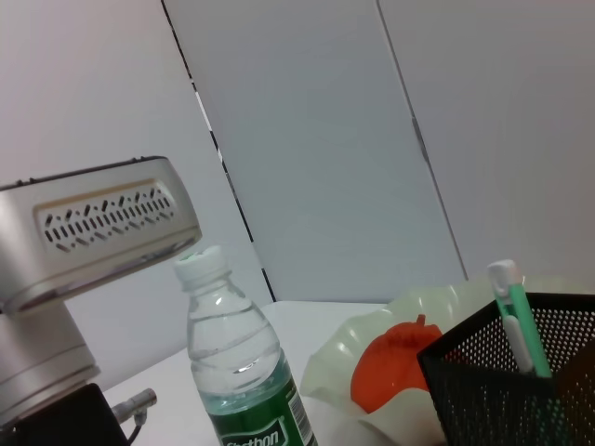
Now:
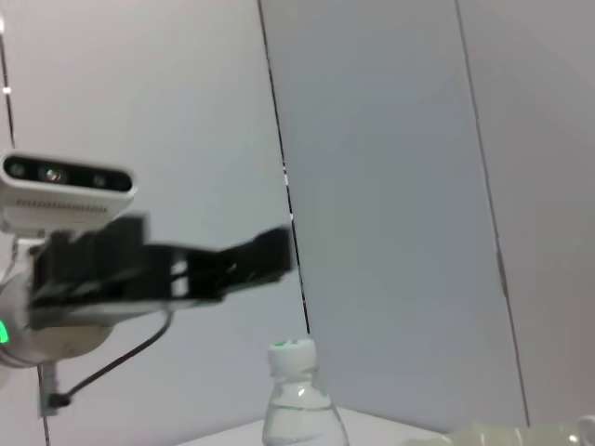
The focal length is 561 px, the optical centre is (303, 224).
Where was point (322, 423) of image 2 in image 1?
[244, 325]
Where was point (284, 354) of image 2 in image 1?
[189, 267]
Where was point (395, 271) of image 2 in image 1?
[319, 159]
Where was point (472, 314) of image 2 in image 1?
[398, 185]
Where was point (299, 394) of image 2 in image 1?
[217, 302]
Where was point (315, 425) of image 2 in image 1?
[238, 329]
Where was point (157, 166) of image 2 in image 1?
[45, 95]
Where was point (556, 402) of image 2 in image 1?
[487, 253]
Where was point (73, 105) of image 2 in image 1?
out of view
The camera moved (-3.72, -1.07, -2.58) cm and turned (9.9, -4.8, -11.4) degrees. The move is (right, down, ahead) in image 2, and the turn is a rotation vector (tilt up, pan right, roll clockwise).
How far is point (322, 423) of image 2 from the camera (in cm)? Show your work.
In image 1: (244, 325)
Lens distortion: small
With the camera's turn undone = (244, 325) rotated by (-9.9, 4.8, 11.4) degrees = (260, 418)
Parallax in x = 260 - 322 = -62 px
Pixels from centre = 260 - 303 = -43 px
Depth = (focal length × move right - pixels from centre × move ahead) / parallax = (561 × (-3.72) - (-43) × (-2.58)) / (-62) = (-2086.92 - 110.94) / (-62) = -2197.86 / (-62) = 35.4 cm
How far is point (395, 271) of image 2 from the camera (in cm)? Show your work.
In image 1: (319, 159)
Lens distortion: small
With the camera's turn undone = (319, 159) rotated by (-9.9, 4.8, 11.4) degrees = (369, 265)
Parallax in x = 369 - 395 = -26 px
Pixels from centre = 369 - 303 = 66 px
Depth = (focal length × move right - pixels from centre × move ahead) / parallax = (561 × (-3.72) - 66 × (-2.58)) / (-26) = (-2086.92 - (-170.28)) / (-26) = -1916.64 / (-26) = 73.7 cm
